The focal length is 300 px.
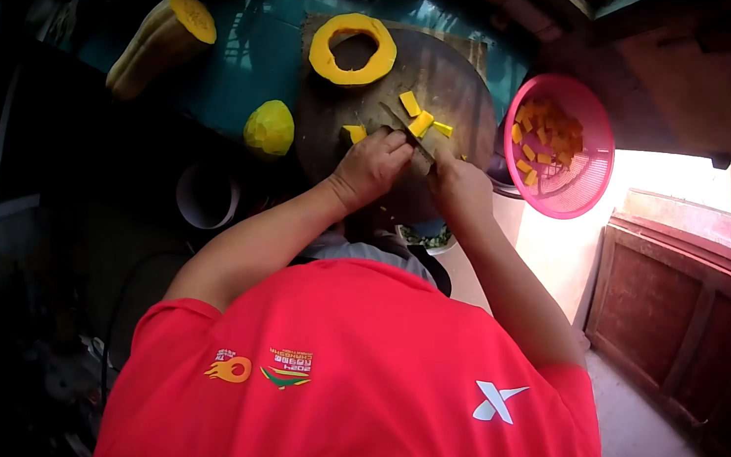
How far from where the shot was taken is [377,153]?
38.5 centimetres

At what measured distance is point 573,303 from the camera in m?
1.399

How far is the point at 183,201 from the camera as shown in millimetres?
960

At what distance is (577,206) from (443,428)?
634 mm

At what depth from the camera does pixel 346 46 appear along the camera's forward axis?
1.441ft

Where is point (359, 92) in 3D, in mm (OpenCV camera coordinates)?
(-13, -220, 456)

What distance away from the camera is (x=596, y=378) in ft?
4.014

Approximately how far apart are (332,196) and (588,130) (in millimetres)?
668

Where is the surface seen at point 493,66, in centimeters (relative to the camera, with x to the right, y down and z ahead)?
(23.9, -31.1, 47.7)

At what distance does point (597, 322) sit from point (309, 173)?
181.6 cm

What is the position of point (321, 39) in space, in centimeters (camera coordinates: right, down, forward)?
(-7.6, -29.5, 40.5)

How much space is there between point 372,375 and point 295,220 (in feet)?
0.731

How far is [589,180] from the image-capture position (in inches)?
22.72

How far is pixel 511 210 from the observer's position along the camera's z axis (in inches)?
48.08

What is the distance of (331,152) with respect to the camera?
0.479 meters

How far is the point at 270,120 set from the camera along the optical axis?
43.9 centimetres

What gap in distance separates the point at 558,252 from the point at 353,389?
5.736 ft
